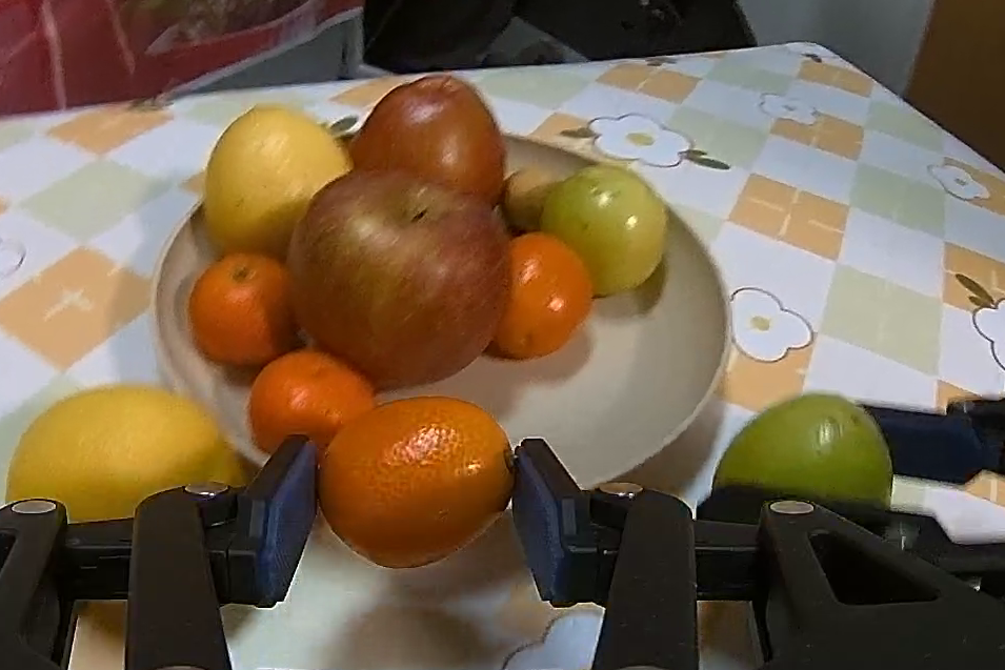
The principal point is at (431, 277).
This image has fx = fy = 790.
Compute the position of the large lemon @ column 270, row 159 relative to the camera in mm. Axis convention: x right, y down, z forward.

-48, -39, 268

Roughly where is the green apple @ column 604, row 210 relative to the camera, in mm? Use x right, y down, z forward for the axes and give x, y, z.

69, -21, 272

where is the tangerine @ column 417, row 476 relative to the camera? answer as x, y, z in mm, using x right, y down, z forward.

1, 37, 141

